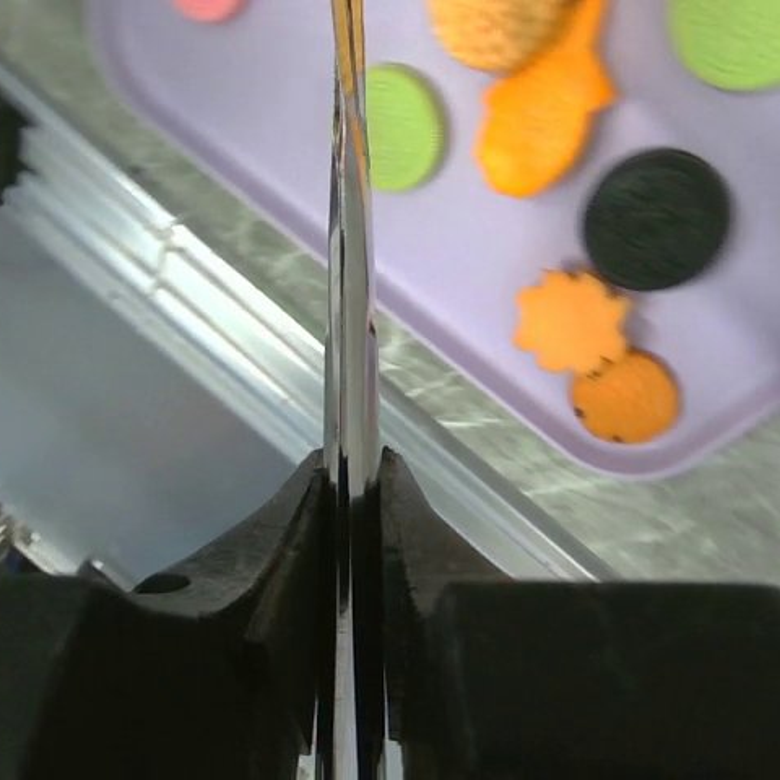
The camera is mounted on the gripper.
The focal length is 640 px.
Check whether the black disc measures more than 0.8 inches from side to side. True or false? True.
